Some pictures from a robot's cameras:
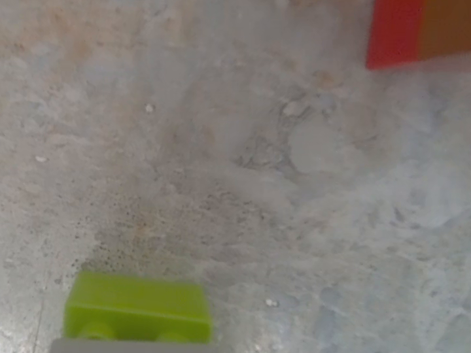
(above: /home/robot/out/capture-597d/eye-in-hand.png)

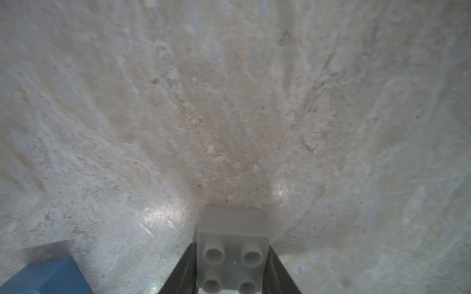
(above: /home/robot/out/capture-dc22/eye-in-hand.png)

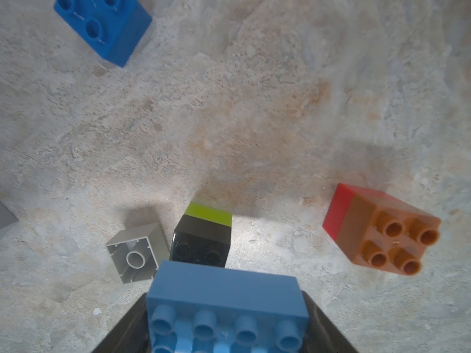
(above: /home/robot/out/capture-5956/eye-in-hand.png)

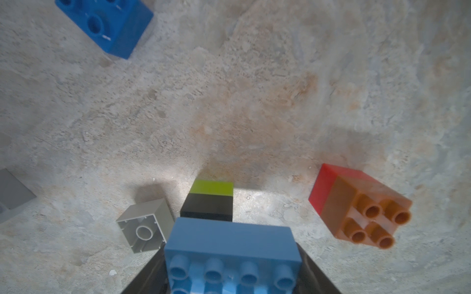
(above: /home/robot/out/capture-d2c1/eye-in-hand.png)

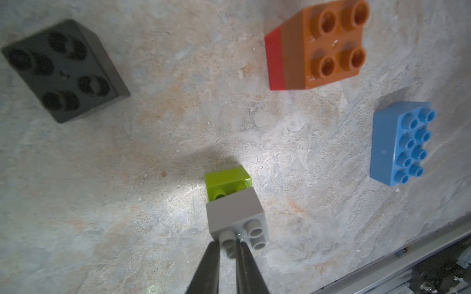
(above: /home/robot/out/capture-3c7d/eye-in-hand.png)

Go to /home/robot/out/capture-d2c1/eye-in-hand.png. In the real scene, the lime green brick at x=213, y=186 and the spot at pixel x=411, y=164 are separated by 0.152 m, point to point.
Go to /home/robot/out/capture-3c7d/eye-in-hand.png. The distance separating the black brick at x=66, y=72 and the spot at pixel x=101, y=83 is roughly 0.013 m.
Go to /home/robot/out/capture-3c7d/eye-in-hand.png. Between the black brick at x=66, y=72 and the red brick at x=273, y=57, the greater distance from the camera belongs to the red brick.
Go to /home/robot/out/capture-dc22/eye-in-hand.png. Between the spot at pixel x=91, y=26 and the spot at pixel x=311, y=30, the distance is 0.091 m.
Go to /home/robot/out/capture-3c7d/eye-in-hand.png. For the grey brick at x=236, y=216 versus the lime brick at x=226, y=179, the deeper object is the lime brick.
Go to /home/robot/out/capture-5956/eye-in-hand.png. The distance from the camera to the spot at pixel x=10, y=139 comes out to 0.135 m.
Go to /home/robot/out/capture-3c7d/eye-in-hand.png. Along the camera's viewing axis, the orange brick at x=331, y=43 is 0.074 m out.
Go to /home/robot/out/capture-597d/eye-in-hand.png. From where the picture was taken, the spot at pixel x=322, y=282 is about 0.121 m away.
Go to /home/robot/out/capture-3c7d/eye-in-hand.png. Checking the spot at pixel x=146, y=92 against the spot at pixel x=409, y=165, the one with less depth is the spot at pixel x=146, y=92.
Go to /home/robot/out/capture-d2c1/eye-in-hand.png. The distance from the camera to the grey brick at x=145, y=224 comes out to 0.132 m.
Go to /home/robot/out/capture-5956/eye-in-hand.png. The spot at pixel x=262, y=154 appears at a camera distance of 0.136 m.
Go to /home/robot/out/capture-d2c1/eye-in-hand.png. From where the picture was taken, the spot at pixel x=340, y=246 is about 0.152 m away.
